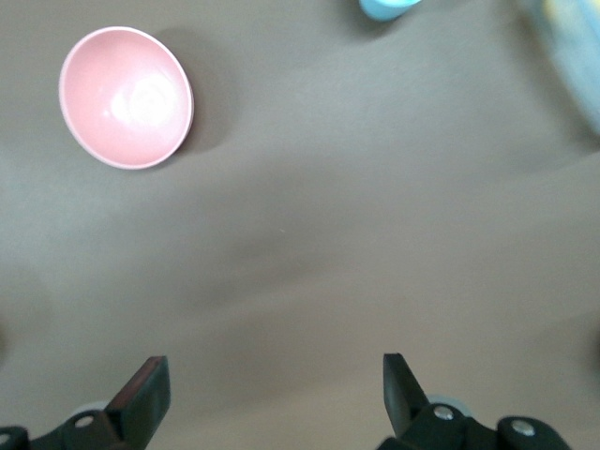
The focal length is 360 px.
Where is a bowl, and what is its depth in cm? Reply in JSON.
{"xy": [126, 97], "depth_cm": 40.1}
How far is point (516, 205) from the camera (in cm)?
42.2
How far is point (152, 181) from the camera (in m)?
0.434
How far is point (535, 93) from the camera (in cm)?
38.9
